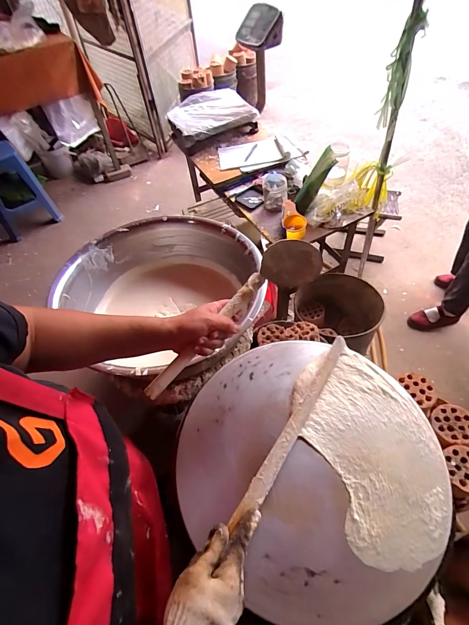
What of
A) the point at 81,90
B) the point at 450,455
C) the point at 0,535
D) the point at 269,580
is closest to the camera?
the point at 0,535

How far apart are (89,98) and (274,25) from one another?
1590 mm

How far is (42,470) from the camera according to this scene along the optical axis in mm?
260

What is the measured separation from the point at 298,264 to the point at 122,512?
41.4cm

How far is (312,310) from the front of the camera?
1241mm

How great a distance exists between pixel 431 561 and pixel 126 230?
102.9 centimetres

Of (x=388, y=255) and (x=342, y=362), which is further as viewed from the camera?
(x=388, y=255)

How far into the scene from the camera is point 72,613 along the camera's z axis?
0.230 meters

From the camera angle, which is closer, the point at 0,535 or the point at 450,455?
the point at 0,535

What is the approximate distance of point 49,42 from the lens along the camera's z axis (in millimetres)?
2077

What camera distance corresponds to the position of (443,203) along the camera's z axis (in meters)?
2.258

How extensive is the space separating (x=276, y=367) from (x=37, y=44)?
2.687m

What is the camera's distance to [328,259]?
1835mm

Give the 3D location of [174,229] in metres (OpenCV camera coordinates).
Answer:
(-0.193, -0.270, 1.039)

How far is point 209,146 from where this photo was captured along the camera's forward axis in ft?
4.810

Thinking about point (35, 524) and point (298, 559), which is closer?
point (35, 524)

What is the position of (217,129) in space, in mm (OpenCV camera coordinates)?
(-78, -822, 1441)

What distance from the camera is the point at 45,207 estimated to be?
2342mm

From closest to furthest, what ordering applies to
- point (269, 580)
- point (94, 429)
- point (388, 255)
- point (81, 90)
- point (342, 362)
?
point (94, 429), point (269, 580), point (342, 362), point (388, 255), point (81, 90)

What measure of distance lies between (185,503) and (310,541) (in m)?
0.174

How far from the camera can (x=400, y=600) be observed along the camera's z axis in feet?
1.231

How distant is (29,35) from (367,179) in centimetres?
234.8

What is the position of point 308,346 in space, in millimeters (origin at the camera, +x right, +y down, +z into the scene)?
(136, 62, 590)
